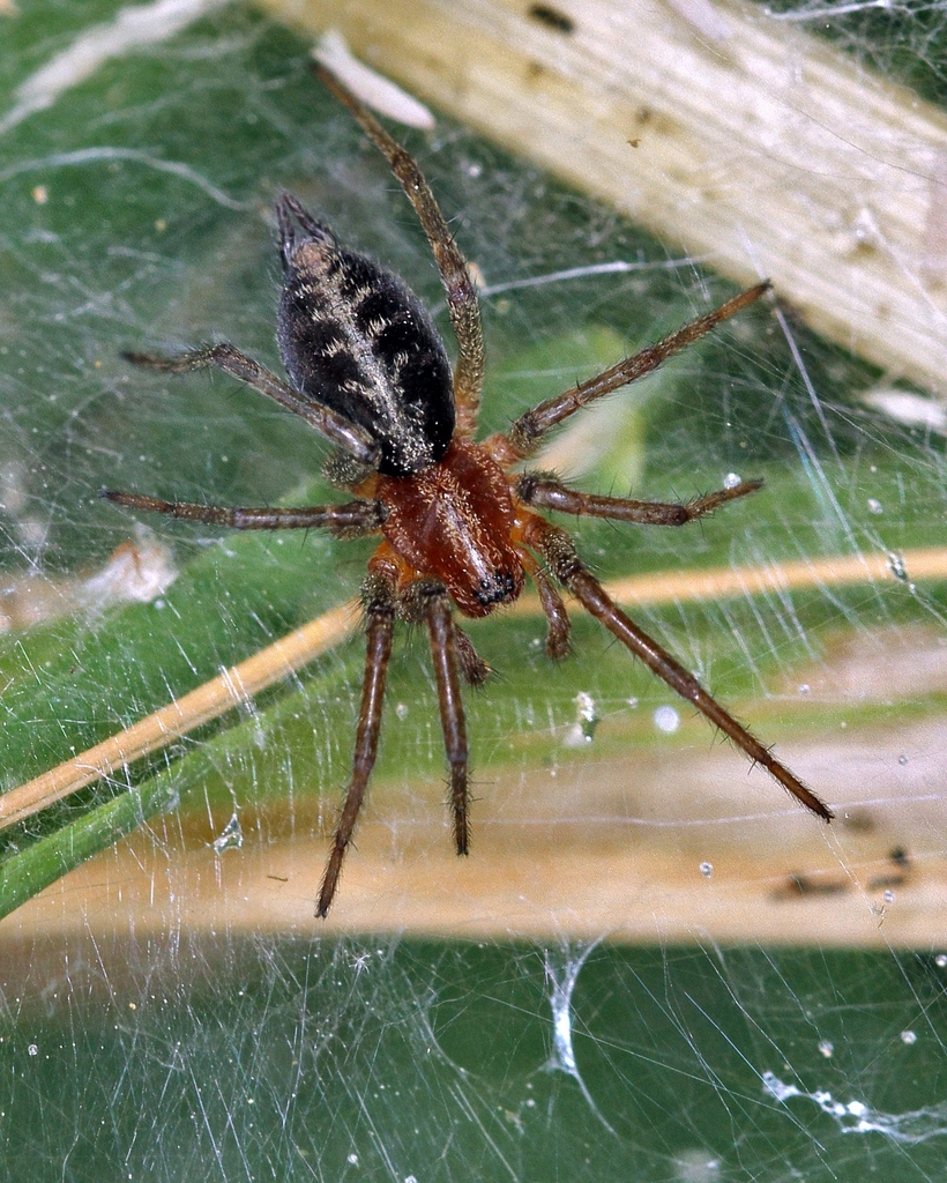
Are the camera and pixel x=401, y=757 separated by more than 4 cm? no
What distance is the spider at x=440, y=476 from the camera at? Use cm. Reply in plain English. It's about 2.3 cm away.
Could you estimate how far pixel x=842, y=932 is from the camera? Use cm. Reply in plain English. Approximately 2.0 cm.
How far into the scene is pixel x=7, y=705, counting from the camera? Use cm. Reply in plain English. Roughly 2.1 cm from the viewpoint.
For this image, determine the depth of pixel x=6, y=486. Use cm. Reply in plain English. Looks like 2.3 cm.
